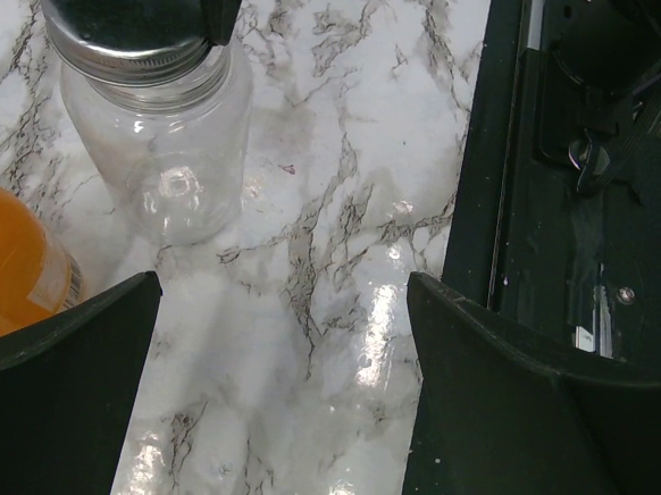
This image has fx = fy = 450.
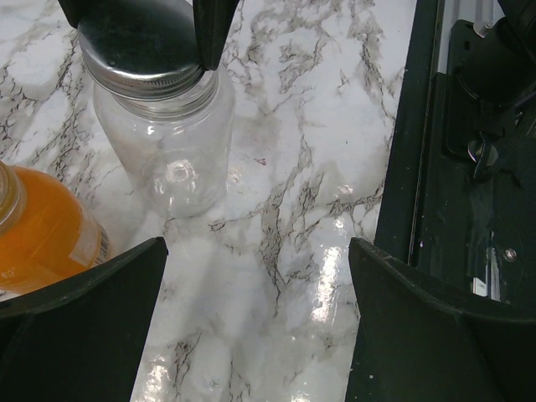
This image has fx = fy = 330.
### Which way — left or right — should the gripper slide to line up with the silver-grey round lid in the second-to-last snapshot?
left

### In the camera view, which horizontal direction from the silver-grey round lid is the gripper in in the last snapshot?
right

